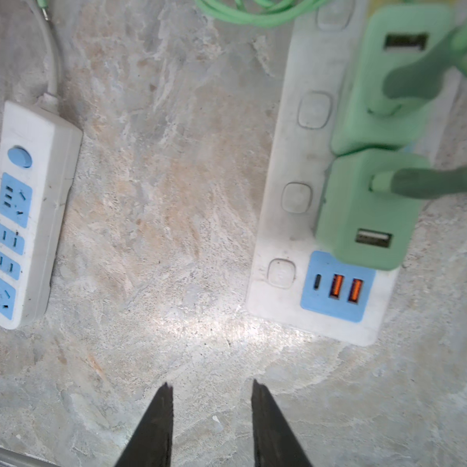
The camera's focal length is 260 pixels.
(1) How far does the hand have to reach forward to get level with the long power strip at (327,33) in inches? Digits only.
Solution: 3.9
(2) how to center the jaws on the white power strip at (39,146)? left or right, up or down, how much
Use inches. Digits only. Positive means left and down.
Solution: 5.4, -2.5
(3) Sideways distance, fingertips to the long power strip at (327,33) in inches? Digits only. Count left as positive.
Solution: -2.2
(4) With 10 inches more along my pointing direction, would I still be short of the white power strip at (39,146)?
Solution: no
